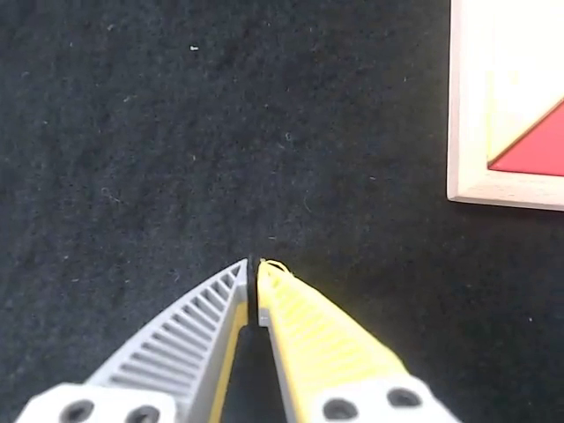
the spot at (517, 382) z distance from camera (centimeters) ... 13.4
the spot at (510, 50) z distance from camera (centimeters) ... 14.4
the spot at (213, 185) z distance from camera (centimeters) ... 14.3
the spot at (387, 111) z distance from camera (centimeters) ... 14.6
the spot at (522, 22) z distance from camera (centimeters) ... 14.5
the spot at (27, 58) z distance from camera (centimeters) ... 15.0
